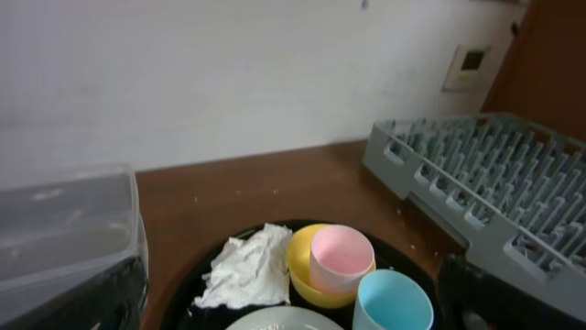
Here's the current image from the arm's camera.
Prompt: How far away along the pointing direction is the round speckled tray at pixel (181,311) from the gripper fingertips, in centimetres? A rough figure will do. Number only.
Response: 17

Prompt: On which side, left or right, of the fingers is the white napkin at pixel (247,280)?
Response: left

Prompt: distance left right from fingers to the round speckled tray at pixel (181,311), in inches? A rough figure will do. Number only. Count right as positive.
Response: -5

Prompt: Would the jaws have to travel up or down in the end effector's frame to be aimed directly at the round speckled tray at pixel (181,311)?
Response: down

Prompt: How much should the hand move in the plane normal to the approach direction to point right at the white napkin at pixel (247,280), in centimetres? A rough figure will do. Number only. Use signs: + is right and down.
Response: [-6, 22]

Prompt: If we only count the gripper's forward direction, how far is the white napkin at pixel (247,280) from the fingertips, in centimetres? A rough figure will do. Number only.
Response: 20

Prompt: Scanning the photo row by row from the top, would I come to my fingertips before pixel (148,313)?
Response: yes

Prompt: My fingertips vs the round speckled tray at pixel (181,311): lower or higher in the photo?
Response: higher

